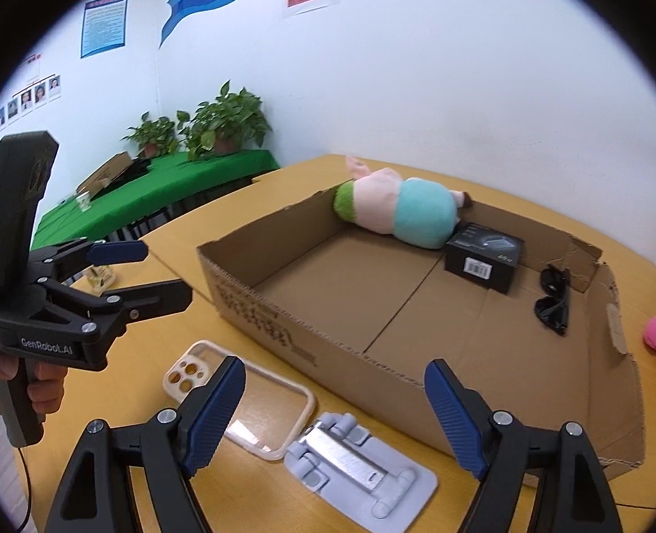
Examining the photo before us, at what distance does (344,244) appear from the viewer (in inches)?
16.20

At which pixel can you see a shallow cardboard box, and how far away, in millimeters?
(252,305), 221 millimeters

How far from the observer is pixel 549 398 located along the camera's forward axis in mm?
180

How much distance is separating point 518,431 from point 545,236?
0.380 m

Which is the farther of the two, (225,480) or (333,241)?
(333,241)

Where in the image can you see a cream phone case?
(252, 404)

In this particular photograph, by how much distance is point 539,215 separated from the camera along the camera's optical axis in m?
0.553

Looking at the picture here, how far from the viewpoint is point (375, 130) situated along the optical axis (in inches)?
31.95

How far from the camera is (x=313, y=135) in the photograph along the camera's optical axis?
95.7cm

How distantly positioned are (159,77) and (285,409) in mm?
2210

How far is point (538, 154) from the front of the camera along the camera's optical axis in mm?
544

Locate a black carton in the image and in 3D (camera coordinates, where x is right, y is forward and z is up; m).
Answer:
[484,255], at (0.194, 0.306, 0.016)

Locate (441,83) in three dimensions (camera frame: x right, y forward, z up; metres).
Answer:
(0.315, 0.610, 0.528)

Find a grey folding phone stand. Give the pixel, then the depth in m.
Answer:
[359,466], 0.154 m

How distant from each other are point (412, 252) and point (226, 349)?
0.918 ft

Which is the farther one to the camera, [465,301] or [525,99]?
[525,99]

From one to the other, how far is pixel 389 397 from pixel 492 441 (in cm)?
10.8

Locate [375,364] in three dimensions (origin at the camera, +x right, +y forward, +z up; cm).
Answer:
(2.7, 15.2, -5.7)

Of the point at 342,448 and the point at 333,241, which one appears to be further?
the point at 333,241

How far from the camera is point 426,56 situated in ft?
1.926

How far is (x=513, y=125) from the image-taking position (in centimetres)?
55.4
